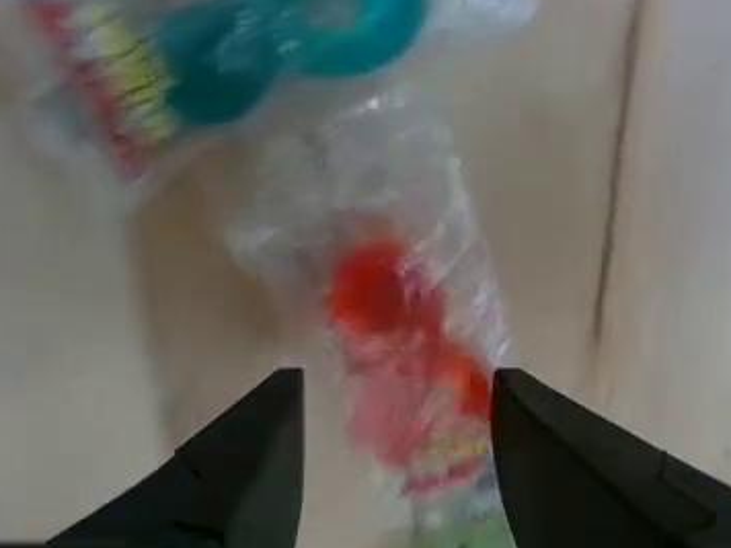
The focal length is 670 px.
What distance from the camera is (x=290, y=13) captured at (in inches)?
3.73

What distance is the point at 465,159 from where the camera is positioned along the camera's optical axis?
0.110 m

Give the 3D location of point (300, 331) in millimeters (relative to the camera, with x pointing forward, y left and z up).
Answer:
(118, 11, -10)

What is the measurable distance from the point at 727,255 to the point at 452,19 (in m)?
0.065

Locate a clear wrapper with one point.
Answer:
[405, 358]

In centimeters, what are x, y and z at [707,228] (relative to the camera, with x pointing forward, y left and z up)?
(11.8, -6.0, 0.8)

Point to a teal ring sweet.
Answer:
(294, 11)

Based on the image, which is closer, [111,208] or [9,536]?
[111,208]

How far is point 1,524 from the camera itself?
12.7cm

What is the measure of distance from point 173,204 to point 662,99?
3.19 inches

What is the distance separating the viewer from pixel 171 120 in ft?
0.322

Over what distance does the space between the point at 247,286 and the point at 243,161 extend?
0.021 metres

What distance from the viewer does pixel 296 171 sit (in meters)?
0.109

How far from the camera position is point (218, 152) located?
106 millimetres

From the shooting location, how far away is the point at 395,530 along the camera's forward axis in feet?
0.444

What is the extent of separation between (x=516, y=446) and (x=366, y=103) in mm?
56

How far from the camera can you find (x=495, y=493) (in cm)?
13.1
